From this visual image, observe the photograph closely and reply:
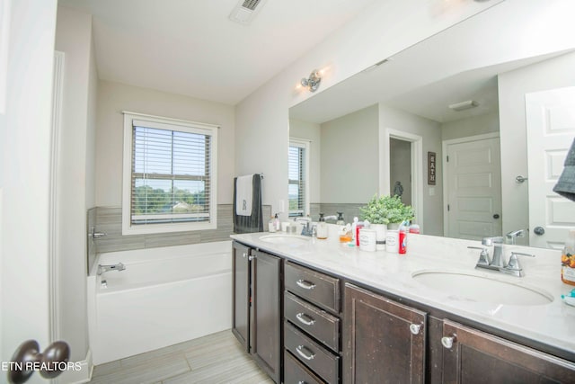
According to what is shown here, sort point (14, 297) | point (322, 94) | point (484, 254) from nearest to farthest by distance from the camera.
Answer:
1. point (14, 297)
2. point (484, 254)
3. point (322, 94)

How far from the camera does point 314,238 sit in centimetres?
207

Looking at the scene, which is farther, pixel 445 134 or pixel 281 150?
pixel 281 150

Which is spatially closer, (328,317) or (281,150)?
(328,317)

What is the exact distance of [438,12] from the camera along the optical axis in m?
1.36

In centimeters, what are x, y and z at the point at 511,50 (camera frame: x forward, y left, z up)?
(112, -97, 61)

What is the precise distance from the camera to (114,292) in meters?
2.01

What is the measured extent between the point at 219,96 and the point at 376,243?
269 centimetres

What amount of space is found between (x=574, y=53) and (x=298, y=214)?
6.13 ft

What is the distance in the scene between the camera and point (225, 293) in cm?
244

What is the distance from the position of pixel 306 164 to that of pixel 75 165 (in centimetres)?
173

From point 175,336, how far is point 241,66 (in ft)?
8.34

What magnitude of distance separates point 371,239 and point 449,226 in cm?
41

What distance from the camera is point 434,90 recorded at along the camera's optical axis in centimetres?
146

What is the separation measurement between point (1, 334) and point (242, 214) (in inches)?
107

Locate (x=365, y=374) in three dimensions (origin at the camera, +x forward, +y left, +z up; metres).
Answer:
(1.02, -0.31, -0.72)

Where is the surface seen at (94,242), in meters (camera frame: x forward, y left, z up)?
(2.62, 1.95, -0.51)

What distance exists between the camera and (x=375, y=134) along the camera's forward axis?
1.78 meters

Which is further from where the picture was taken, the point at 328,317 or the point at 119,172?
the point at 119,172

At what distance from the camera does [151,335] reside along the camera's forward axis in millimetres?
2127

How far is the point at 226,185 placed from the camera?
356 centimetres

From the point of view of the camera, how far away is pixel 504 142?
1170 mm

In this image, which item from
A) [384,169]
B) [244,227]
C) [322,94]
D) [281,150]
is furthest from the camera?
[244,227]
